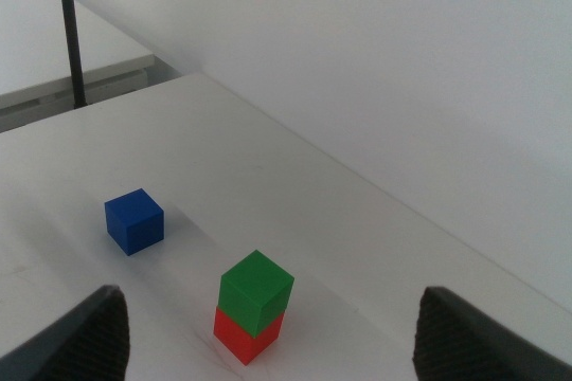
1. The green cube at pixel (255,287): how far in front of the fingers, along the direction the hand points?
28.5 cm.
